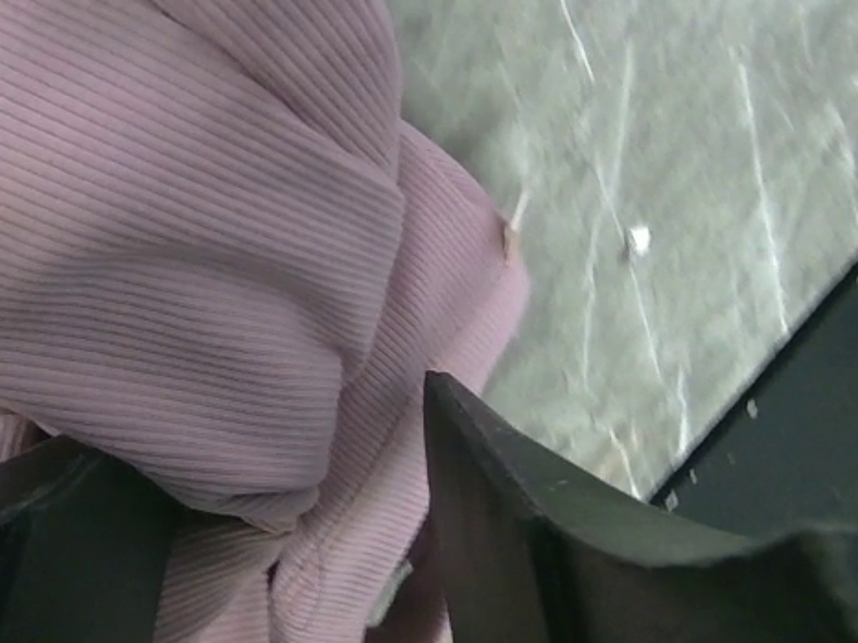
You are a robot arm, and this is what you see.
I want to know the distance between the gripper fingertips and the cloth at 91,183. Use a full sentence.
From the fingertips, the distance to the cloth at 91,183 comes to 6.5 centimetres.
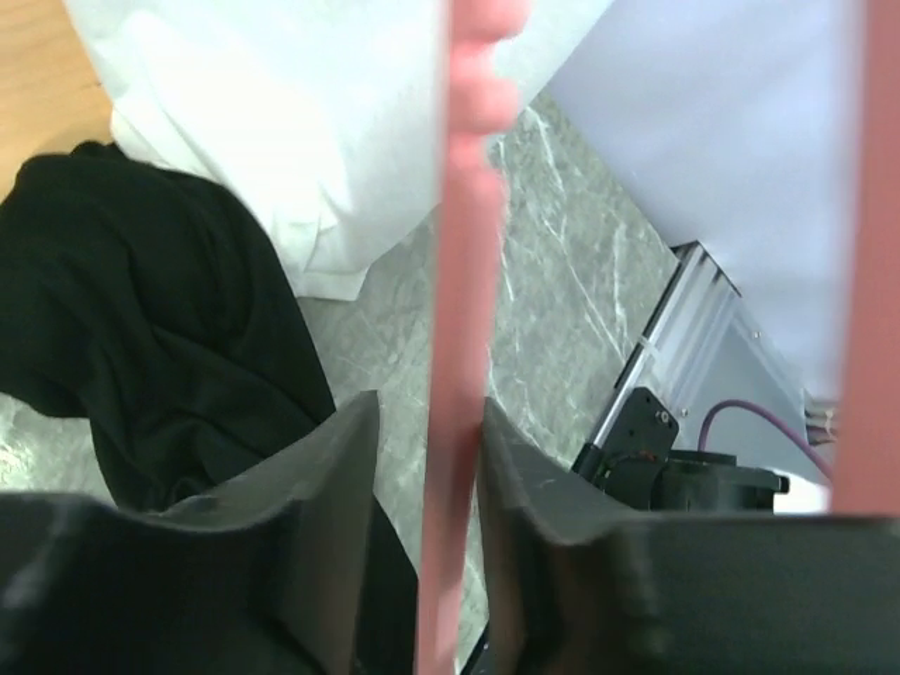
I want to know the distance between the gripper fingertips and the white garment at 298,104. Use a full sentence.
From the fingertips, the distance to the white garment at 298,104 comes to 21.6 centimetres.
